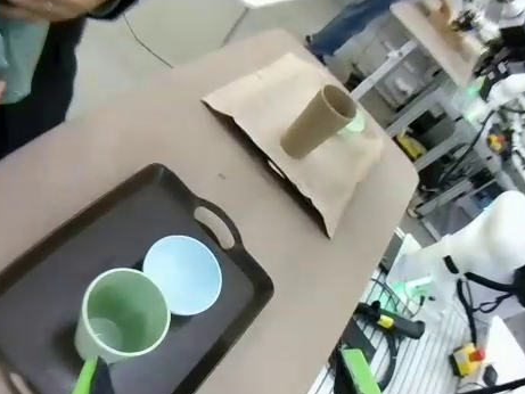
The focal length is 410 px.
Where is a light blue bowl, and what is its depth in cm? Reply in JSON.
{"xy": [179, 264], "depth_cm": 56.1}
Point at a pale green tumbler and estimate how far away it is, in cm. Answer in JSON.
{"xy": [123, 322], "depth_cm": 50.3}
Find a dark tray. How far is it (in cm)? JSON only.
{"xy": [23, 315], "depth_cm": 46.9}
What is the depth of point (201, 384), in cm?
53.0
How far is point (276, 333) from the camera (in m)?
0.67
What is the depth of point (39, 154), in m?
0.57
